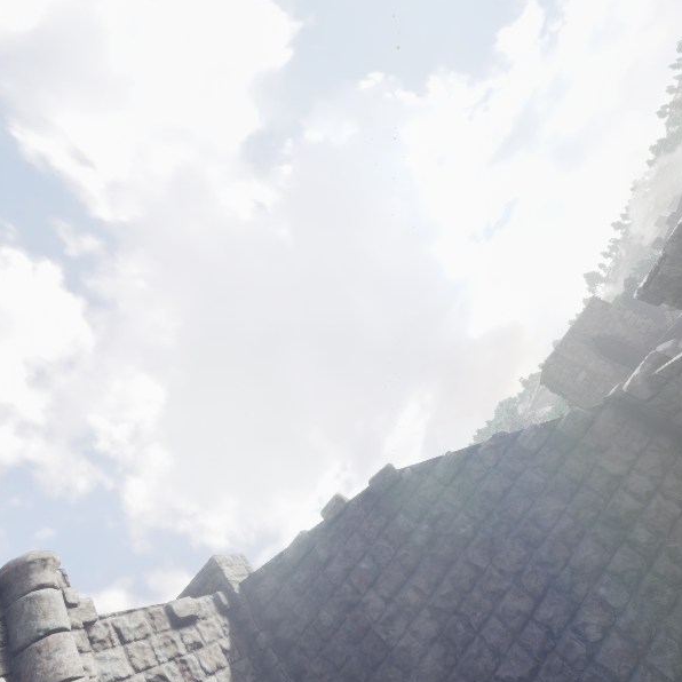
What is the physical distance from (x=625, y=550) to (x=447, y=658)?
3.73 metres

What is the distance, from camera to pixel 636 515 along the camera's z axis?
21.7 ft

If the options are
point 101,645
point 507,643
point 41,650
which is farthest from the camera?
point 507,643

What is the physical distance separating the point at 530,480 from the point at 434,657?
3.75 m

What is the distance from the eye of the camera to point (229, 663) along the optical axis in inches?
263

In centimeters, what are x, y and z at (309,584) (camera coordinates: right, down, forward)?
(-67, 531, 789)

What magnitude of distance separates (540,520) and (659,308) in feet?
260

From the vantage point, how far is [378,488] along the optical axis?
27.1 ft

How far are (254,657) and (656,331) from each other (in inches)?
1092

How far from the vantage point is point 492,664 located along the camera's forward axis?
6.26 meters

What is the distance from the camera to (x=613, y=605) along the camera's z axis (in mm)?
6120

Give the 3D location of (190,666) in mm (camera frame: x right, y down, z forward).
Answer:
(-2491, 5431, 6036)

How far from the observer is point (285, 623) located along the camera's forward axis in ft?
25.2

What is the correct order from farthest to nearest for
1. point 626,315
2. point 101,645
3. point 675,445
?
point 626,315 → point 675,445 → point 101,645

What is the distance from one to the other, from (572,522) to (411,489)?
311 centimetres

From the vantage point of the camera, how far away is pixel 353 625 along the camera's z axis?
7.24 metres

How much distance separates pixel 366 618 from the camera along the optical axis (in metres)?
7.22

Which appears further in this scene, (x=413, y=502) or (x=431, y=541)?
(x=413, y=502)

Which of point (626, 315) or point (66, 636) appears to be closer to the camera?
point (66, 636)

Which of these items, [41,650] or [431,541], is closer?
[41,650]

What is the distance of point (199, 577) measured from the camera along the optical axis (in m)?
8.52

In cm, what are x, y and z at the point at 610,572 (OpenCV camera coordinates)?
(478, 412, 634)

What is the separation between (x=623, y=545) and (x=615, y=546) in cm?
13
